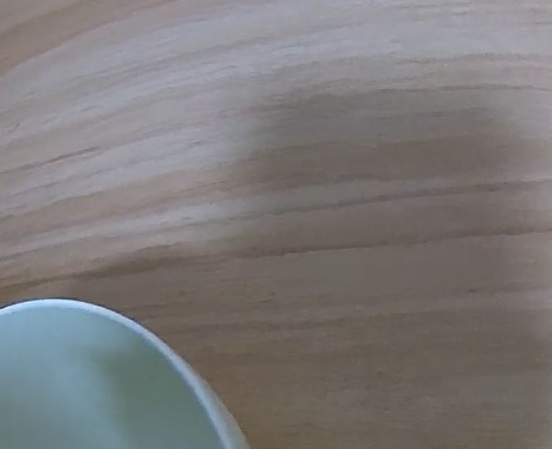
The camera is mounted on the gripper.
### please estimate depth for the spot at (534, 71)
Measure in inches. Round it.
8 in

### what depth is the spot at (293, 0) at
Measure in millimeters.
241 mm

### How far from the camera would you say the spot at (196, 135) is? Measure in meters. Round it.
0.23 m

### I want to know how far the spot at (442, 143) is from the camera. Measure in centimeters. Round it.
20 cm

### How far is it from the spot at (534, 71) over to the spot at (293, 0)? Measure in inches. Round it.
4 in

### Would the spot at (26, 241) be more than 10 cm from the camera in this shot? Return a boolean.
true

